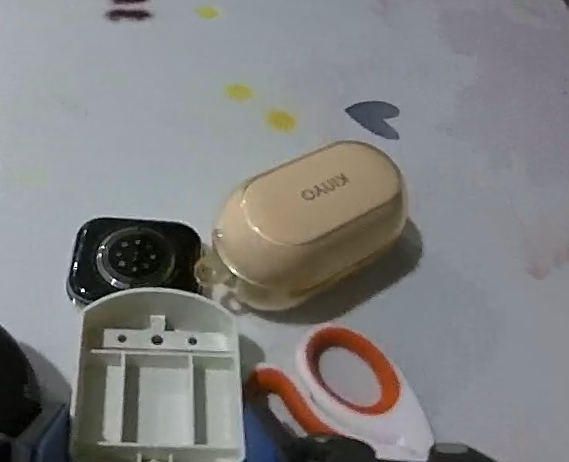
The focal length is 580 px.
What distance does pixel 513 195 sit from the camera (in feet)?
0.870

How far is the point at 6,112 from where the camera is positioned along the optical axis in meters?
0.238

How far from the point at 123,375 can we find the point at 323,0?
0.280 metres

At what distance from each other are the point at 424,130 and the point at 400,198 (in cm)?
9.5

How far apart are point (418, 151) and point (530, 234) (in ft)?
0.212

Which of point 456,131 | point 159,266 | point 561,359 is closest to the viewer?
point 159,266

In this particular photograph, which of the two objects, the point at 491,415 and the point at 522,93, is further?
the point at 522,93

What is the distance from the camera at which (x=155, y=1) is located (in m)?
0.314

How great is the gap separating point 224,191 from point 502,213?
127 millimetres

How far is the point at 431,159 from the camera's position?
0.879ft

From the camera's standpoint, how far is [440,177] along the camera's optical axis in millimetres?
261

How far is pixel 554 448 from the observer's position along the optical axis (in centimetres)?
18.8

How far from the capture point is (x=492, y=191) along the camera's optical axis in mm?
263

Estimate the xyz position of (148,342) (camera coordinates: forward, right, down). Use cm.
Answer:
(15.1, -3.6, 3.0)

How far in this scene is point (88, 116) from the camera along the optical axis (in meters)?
0.245

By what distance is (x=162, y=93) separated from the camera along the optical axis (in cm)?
26.2

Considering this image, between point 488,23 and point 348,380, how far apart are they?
0.296 metres

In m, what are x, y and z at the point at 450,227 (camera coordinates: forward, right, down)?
(0.243, 0.071, -0.002)

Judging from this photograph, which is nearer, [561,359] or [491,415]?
[491,415]

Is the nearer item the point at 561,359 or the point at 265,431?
the point at 265,431

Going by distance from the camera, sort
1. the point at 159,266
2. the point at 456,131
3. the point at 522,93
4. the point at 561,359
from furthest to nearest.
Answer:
1. the point at 522,93
2. the point at 456,131
3. the point at 561,359
4. the point at 159,266

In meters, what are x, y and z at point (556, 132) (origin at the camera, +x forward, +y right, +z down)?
(0.308, 0.159, -0.057)

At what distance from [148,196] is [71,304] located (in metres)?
0.056
